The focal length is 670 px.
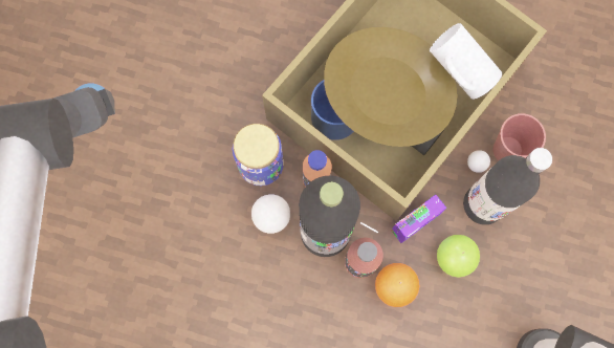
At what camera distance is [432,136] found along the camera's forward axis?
1107 mm

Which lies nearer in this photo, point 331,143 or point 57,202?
point 331,143

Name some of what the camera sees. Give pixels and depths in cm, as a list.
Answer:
- plate [390, 87]: 115.6 cm
- ball [479, 161]: 116.9 cm
- bottle [328, 215]: 90.7 cm
- cup [519, 136]: 120.1 cm

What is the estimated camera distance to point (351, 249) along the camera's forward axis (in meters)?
1.067

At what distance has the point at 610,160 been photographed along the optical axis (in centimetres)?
120.9

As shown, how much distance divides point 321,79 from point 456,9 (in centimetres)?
28.9

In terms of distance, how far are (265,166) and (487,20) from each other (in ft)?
1.627

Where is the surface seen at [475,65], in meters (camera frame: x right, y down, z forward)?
(0.280, -0.180, 1.112)

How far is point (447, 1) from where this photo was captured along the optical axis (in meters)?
1.262

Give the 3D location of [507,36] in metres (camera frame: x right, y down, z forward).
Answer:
(0.366, -0.251, 1.216)

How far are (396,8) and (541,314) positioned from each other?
0.623 metres

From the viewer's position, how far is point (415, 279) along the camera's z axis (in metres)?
1.099

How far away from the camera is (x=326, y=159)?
106.5 cm

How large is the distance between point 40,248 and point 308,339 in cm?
48.7

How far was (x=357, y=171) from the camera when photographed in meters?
1.087

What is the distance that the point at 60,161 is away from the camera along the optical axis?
67.2 cm
